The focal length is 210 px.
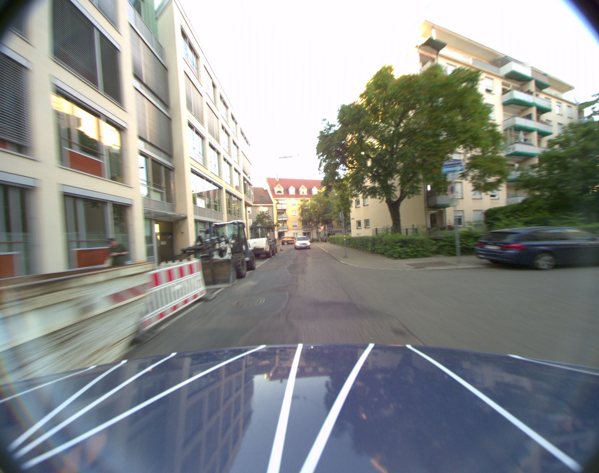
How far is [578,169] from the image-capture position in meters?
12.0

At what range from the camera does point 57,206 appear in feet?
20.0

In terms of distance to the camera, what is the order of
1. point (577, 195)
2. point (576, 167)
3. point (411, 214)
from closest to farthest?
1. point (576, 167)
2. point (577, 195)
3. point (411, 214)

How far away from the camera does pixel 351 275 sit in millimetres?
8560

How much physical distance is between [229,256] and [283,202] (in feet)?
151

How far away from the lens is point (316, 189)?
194ft

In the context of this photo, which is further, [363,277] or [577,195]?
[577,195]

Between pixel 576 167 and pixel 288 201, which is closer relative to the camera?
pixel 576 167

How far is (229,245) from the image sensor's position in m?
8.78

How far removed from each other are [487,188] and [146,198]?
18937 millimetres

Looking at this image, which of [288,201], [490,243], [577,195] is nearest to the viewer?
[490,243]

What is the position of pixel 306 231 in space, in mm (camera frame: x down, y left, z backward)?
(-2008, -1590, -58668)

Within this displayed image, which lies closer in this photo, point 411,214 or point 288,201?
point 411,214

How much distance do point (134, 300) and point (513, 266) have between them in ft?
34.0

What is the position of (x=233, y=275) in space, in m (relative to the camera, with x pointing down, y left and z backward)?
(1.30, 2.38, -7.42)

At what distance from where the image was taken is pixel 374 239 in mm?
13758

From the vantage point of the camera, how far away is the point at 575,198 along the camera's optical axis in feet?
40.1

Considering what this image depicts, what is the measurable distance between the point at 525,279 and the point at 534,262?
106 centimetres

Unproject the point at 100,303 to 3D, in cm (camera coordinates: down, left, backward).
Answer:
(76, 235, -246)

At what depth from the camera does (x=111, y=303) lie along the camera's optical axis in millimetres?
2609

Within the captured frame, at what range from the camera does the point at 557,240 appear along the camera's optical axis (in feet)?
23.4

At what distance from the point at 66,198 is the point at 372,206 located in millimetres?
24052

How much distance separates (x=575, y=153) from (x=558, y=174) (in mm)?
1274
